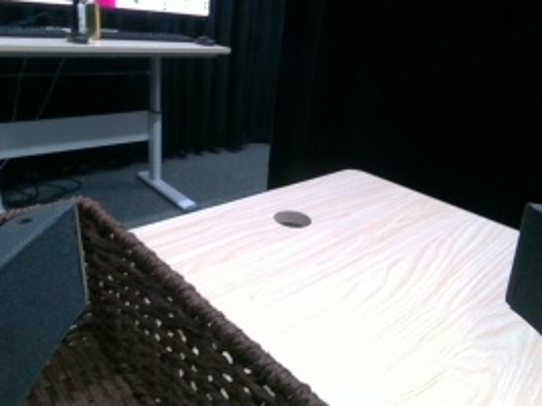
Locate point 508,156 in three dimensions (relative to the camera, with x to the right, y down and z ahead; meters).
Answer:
(0.711, -0.140, 1.327)

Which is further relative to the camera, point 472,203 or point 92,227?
point 472,203

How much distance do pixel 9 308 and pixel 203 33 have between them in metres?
2.593

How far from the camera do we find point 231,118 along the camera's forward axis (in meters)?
2.850

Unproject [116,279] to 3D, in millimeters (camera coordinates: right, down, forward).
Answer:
(-100, 50, 282)

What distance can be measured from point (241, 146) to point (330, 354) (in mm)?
2691

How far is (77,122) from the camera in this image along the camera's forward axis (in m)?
1.935

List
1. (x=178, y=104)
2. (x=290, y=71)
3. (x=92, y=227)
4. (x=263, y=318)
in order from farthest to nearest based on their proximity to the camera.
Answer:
(x=178, y=104) > (x=290, y=71) > (x=263, y=318) > (x=92, y=227)

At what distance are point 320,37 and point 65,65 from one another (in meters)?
1.190

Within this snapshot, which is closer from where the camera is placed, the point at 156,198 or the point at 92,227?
the point at 92,227

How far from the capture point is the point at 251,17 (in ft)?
8.715

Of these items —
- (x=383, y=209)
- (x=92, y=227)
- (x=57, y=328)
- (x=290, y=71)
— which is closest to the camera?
(x=57, y=328)

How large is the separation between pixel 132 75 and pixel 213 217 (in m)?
1.849

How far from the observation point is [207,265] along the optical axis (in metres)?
0.464

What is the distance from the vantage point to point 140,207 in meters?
2.043

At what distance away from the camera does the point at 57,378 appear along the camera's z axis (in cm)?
29.8

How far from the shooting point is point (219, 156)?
2.809 metres

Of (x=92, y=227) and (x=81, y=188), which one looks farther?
(x=81, y=188)

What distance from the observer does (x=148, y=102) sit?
2.306 meters

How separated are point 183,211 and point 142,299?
70.78 inches

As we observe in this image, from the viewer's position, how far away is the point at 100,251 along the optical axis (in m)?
0.288

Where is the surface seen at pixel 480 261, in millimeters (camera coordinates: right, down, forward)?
(249, 70, 532)

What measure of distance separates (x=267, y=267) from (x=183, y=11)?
73.62 inches
